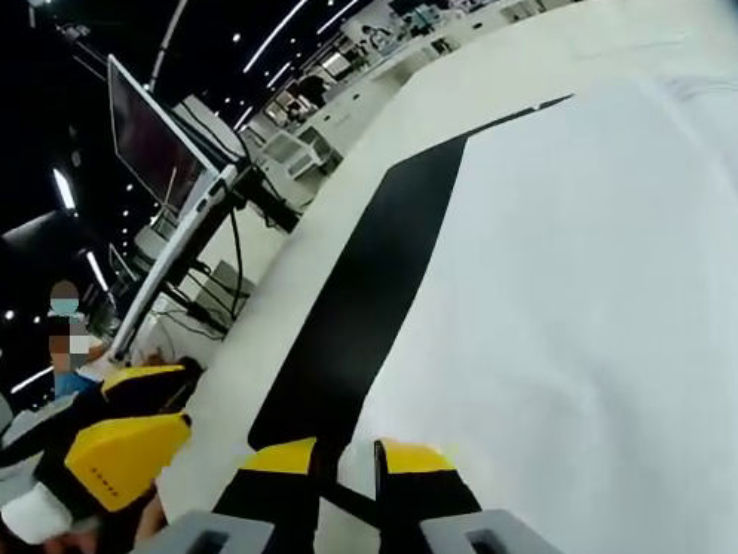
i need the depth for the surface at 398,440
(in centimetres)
It's 12.0 centimetres away.
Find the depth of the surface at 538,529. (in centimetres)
The camera is 6.0 centimetres from the surface at 538,529.
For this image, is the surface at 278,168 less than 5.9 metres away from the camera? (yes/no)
Yes.
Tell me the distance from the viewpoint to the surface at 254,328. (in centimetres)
It's about 31.8 centimetres away.
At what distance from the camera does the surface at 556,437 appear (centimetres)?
Somewhere near 7.8 centimetres.
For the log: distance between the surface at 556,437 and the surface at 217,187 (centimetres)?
Approximately 34.7 centimetres.
